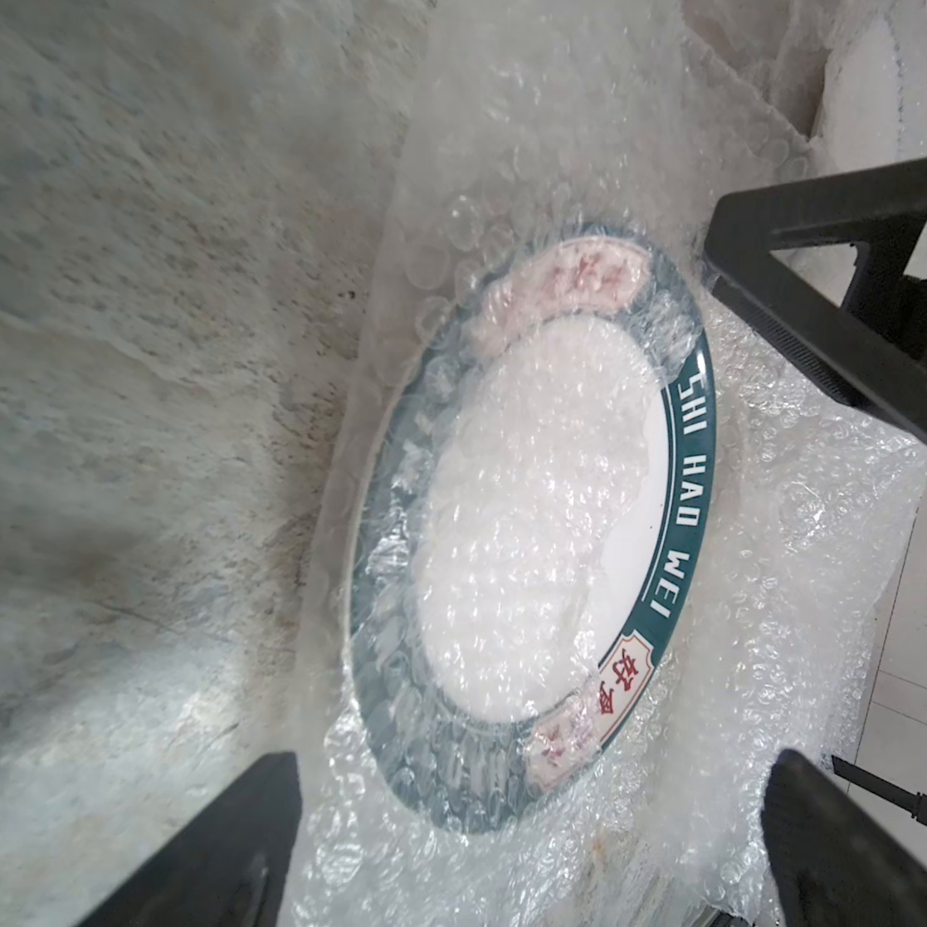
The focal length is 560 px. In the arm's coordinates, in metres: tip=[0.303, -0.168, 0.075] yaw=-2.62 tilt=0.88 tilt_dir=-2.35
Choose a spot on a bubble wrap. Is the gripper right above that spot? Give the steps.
Bubble wrap: at (589, 123)
Spot straight below the gripper: (356, 625)
Offset right in the picture ≈ 0.080 m
Offset up in the picture ≈ 0.113 m
Picture right, in the arm's axes = (cos(yaw), sin(yaw)) = (cos(-2.62), sin(-2.62)) = (-0.867, -0.498)
Picture up, in the arm's axes = (-sin(yaw), cos(yaw)) = (0.498, -0.867)
Move = offset right × picture right + offset up × picture up = 0.080 × (-0.867, -0.498) + 0.113 × (0.498, -0.867) = (-0.013, -0.138) m
Target = tip + move = (0.303, -0.168) + (-0.013, -0.138) = (0.290, -0.306) m
Distance to move = √((-0.013)² + (-0.138)²) = 0.139 m
Lined up (within 0.02 m)? 0.139 ≥ 0.02, so no
